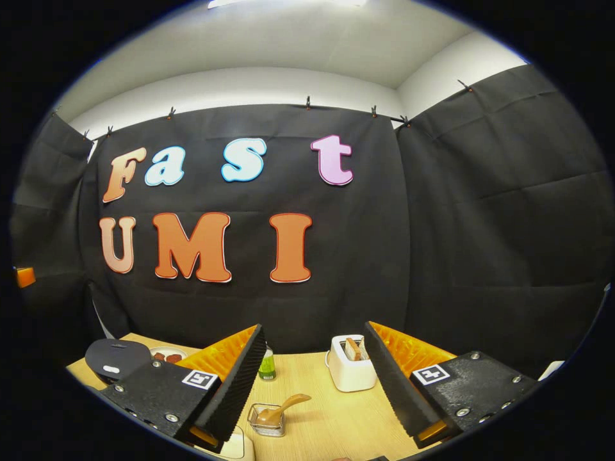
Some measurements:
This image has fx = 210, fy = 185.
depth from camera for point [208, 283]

28.5 inches

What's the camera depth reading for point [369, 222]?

33.0 inches

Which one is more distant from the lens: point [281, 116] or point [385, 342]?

point [281, 116]

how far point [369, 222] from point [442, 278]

16.3 inches

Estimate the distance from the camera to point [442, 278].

26.5 inches

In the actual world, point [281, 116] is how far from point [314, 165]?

13.8 inches

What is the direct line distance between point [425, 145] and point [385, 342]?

40.8 inches

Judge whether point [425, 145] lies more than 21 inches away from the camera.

yes

